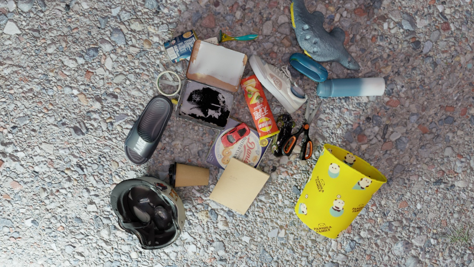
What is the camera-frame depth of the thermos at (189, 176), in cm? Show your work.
Edge pixels: (168, 175), (209, 172)
Physical span parallel to the image plane: about 14.6 cm
Apparent span = sqrt((209 - 168)^2 + (175 - 172)^2) = 41 px
Focal length: about 340 px
Distance from the camera = focal length * physical span / apparent span = 340 * 14.6 / 41 = 121.1 cm
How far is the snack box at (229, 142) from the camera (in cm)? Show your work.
Edge pixels: (245, 124), (221, 168)
Physical span parallel to the image plane: about 18.2 cm
Apparent span = sqrt((245 - 221)^2 + (168 - 124)^2) = 50 px
Distance from the camera = focal length * physical span / apparent span = 340 * 18.2 / 50 = 123.8 cm
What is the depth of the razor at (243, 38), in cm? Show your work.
Edge pixels: (219, 36), (258, 36)
Physical span parallel to the image plane: about 13.2 cm
Apparent span = 258 - 219 = 39 px
Distance from the camera = focal length * physical span / apparent span = 340 * 13.2 / 39 = 115.1 cm
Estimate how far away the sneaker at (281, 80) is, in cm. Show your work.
Edge pixels: (253, 54), (300, 106)
Physical span parallel to the image plane: about 23.5 cm
Apparent span = sqrt((300 - 253)^2 + (106 - 54)^2) = 70 px
Distance from the camera = focal length * physical span / apparent span = 340 * 23.5 / 70 = 114.1 cm
